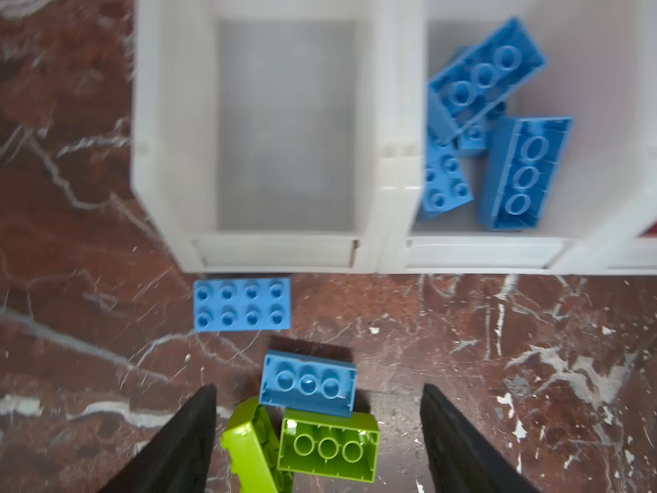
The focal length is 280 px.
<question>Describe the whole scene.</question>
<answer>A white bin with compartments sits along the top of the view; one compartment is empty and the one to its right holds several blue toy bricks. Below it, two blue bricks and two lime green bricks lie on a reddish-brown surface with pale veins. Two dark gripper fingers reach in from the bottom edge, on either side of some of the bricks.</answer>
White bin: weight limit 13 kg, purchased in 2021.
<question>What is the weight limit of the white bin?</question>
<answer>13 kg</answer>
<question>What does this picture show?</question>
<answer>Blue and lime green toy building bricks lie on a dark marbled surface and in a white compartmented bin, with two dark gripper fingers at the bottom edge.</answer>
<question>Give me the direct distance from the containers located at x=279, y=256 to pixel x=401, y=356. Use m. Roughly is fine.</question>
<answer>approx 0.12 m</answer>
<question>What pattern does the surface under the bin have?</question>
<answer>Marble-like, with pale veins and speckles</answer>
